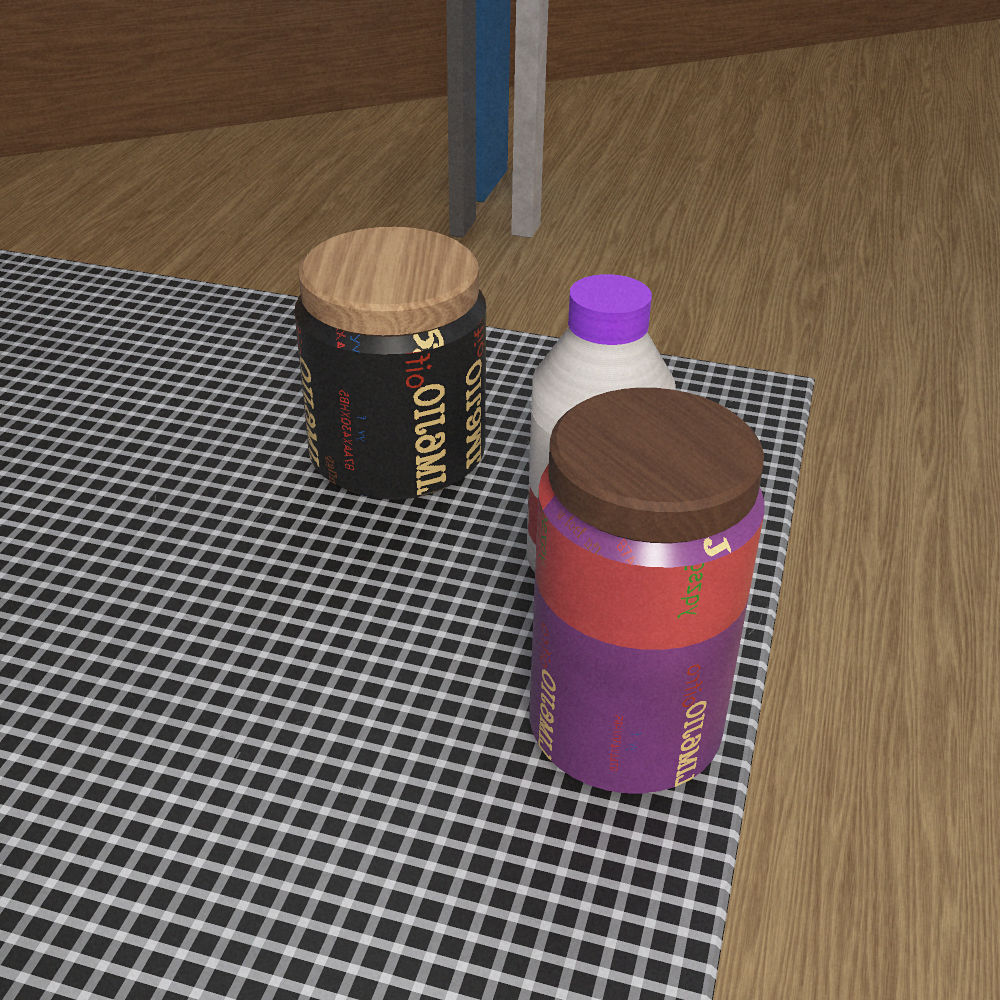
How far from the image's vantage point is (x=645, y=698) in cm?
38.3

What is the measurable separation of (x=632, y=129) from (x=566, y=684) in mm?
2939

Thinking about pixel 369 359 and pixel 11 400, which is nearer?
pixel 369 359

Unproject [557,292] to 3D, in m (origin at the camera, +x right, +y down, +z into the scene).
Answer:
(0.115, -0.414, 2.421)

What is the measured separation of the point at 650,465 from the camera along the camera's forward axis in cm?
35.5

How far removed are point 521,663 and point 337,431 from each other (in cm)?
13.5

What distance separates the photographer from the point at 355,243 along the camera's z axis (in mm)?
530

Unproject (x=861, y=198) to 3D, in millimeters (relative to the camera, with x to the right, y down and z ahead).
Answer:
(837, -698, 2805)

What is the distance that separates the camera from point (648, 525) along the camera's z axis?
34.4 centimetres

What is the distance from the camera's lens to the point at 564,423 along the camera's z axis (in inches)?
14.63

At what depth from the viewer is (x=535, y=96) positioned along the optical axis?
7.953ft

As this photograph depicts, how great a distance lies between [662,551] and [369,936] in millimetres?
150

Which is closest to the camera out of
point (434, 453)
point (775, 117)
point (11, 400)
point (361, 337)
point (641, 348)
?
point (641, 348)

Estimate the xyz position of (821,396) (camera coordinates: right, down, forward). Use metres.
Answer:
(0.565, -0.182, 2.128)

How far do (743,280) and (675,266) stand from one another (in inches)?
5.70

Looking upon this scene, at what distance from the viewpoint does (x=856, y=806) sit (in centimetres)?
142.1

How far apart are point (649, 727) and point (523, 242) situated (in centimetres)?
229.4

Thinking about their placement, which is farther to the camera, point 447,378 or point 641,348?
point 447,378

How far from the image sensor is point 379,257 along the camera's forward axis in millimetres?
520

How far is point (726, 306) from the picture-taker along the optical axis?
2.384 metres

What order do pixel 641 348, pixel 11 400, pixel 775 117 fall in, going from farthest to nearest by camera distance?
pixel 775 117, pixel 11 400, pixel 641 348

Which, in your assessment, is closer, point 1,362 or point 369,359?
point 369,359

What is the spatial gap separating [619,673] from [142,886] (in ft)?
0.546
